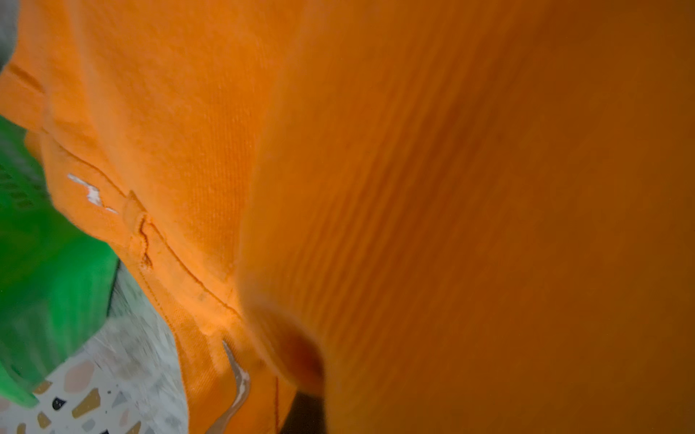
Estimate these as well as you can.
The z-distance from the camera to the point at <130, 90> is 9 centimeters.
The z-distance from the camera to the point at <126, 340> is 36 centimeters.
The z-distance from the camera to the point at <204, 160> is 9 centimeters.
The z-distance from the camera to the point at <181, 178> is 9 centimeters.
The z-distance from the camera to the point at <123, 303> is 29 centimeters.
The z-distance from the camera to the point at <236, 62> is 7 centimeters.
